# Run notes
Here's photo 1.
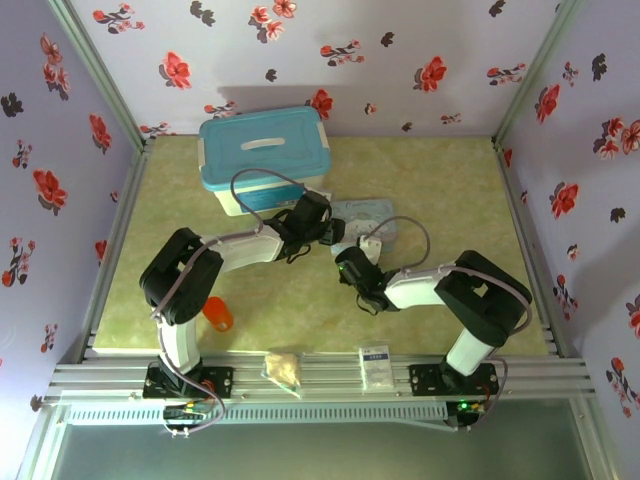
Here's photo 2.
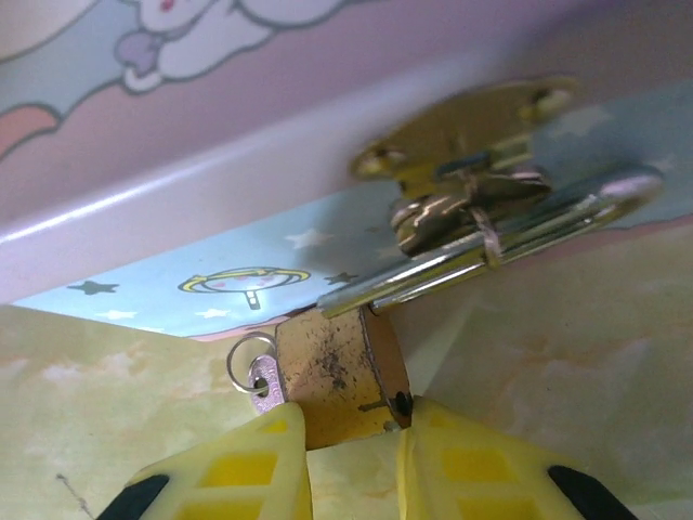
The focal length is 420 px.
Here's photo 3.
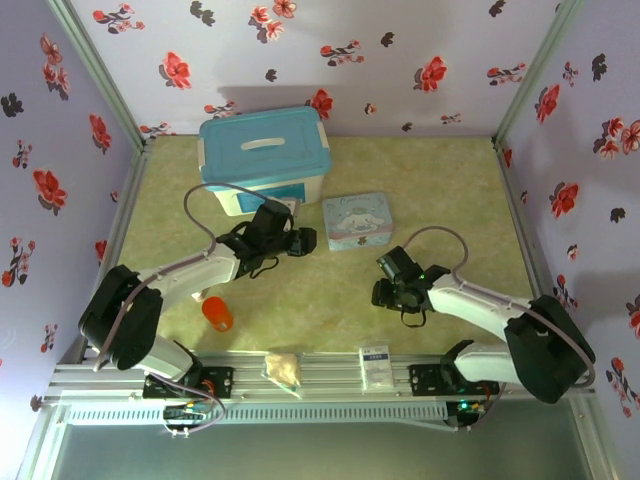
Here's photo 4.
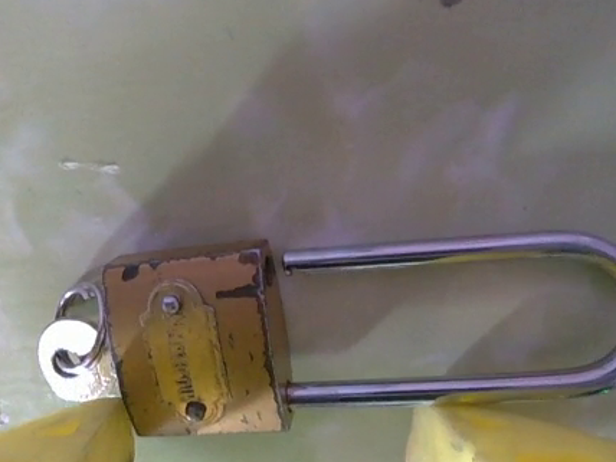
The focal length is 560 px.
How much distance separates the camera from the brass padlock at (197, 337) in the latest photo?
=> The camera is 0.083m from the brass padlock at (197, 337) in the latest photo.
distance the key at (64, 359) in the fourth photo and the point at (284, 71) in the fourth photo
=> That's roughly 0.063m.
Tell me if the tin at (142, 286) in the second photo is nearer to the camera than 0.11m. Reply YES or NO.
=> YES.
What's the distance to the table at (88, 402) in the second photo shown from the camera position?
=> It's about 0.126m away.
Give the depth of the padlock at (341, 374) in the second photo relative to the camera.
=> About 0.087m.
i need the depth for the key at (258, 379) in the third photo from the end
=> Around 0.110m.
